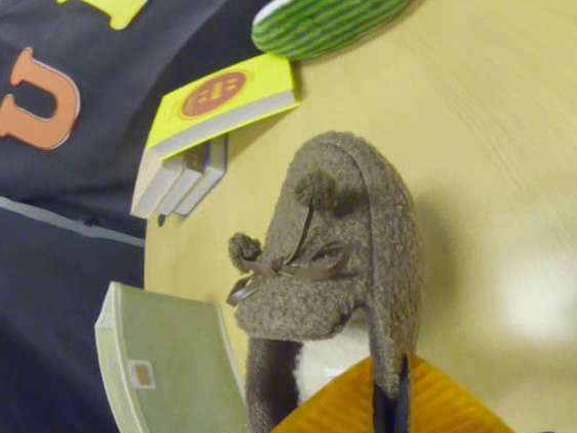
- Is the pale green storage box at (169, 373) further back in the scene than the yellow book at (224, 101)?
- Nope
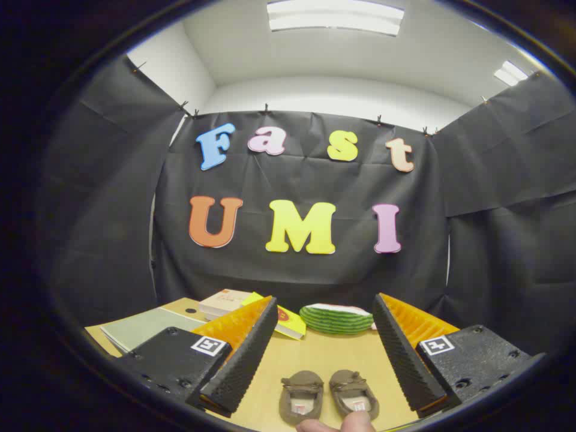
- Is the yellow book at (288, 323) further back in the scene than the table at (319, 360)?
- Yep
